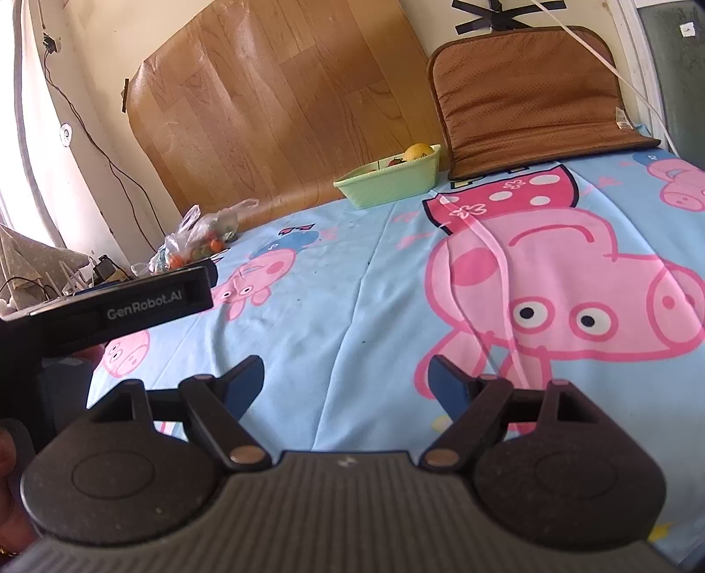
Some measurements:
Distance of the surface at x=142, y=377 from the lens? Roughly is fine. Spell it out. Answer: Thirty-three centimetres.
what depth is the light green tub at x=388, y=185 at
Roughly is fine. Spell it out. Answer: Forty-seven centimetres.
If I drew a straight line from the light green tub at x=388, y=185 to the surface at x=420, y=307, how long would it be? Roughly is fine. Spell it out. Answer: Twenty-eight centimetres.
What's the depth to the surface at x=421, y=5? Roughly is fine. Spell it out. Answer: Forty-two centimetres.
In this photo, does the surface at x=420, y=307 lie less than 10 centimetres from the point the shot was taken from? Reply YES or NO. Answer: NO.
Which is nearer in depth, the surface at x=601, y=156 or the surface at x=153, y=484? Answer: The surface at x=153, y=484.
